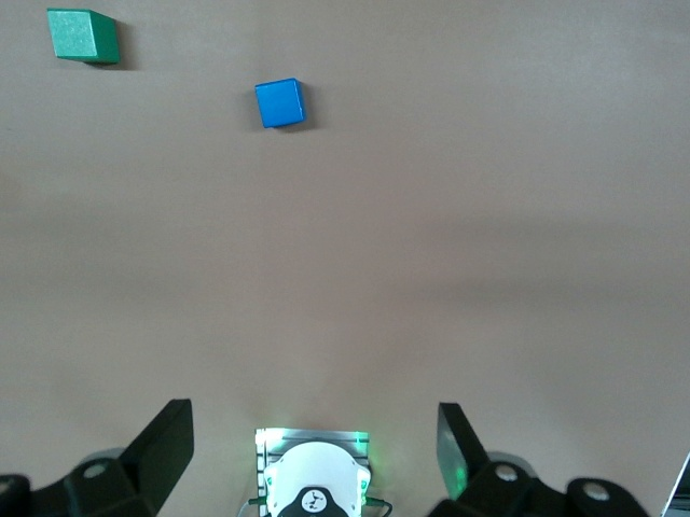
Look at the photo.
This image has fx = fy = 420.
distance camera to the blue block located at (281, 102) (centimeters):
49
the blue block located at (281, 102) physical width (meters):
0.05
